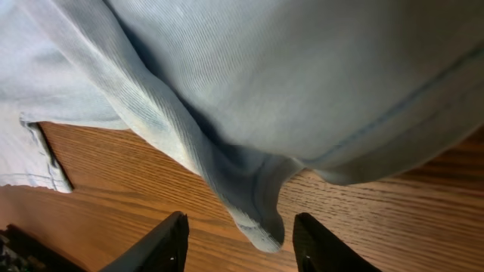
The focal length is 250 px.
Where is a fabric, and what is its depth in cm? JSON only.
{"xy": [280, 56], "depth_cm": 8.9}
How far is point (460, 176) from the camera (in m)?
0.084
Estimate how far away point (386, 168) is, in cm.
8.9
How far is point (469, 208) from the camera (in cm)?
8.7
